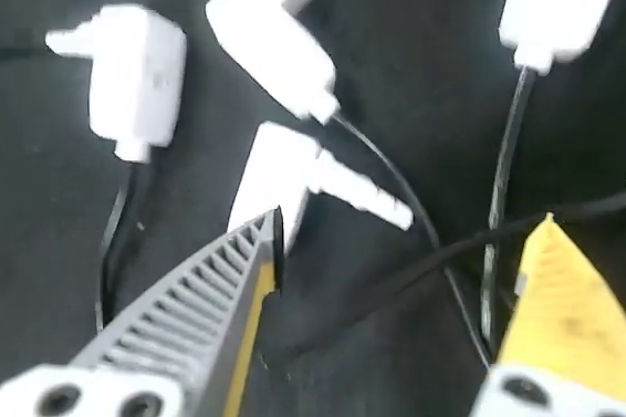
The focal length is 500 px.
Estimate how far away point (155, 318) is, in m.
0.090
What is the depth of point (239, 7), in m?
0.178
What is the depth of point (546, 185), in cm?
17.8
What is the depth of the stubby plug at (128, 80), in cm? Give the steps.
True size ~ 4.2 cm
Endpoints: (89, 101), (185, 50)
Size in the image = sqrt((185 - 89)**2 + (101 - 50)**2) = 109 px
Distance = focal length * true size / size in the image = 500 * 4.2 / 109 = 19.3 cm
